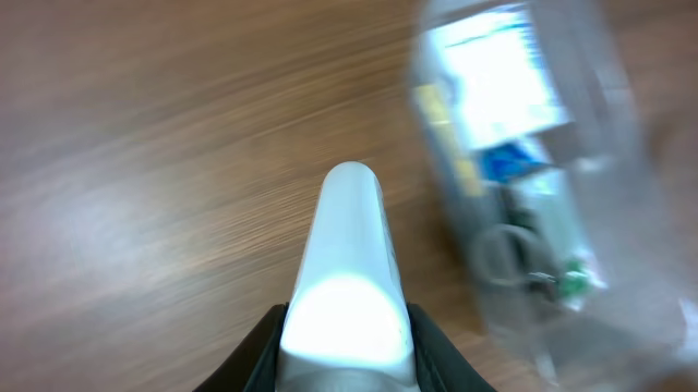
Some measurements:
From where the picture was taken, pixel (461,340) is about 336 mm away.
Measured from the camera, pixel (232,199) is 323 mm away.
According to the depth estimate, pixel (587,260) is 353 mm from the camera.
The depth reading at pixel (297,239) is 327 mm.
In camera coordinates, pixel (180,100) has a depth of 324 mm.
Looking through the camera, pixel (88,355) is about 302 mm away.
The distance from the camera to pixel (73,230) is 308 mm.
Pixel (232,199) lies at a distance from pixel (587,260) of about 352 mm.
